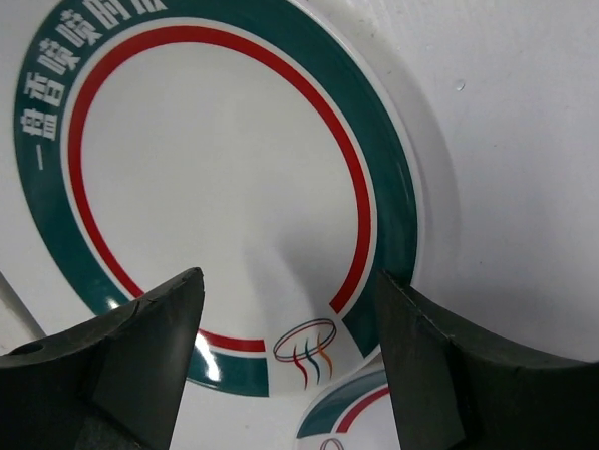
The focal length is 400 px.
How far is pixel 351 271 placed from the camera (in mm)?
178

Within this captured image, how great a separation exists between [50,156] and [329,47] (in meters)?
0.158

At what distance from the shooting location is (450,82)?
137mm

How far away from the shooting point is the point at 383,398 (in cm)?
19.6

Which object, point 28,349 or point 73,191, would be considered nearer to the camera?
point 28,349

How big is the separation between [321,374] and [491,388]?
0.482 feet

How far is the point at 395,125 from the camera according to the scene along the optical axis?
0.148 m

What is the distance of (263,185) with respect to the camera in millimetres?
178

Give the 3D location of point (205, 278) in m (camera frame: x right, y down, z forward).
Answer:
(-0.051, 0.029, 0.213)

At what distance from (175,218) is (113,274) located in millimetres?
61

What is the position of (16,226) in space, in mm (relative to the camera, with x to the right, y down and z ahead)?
(-183, 1, 252)

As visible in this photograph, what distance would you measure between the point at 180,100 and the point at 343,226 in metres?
0.091

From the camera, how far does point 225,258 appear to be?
0.664 feet

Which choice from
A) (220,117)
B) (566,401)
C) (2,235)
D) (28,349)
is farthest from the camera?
(2,235)

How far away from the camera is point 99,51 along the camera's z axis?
0.173 metres

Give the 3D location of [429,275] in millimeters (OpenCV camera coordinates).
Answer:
(56, 22, 168)

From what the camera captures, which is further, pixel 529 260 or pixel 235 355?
pixel 235 355

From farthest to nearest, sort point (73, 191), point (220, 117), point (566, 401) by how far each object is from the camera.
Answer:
point (73, 191)
point (220, 117)
point (566, 401)

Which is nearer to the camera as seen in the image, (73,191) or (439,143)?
(439,143)

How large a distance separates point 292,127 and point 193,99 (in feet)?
0.155

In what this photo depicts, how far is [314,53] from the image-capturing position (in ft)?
0.478

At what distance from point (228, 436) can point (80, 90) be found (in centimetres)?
22.9

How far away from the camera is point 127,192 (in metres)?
0.207
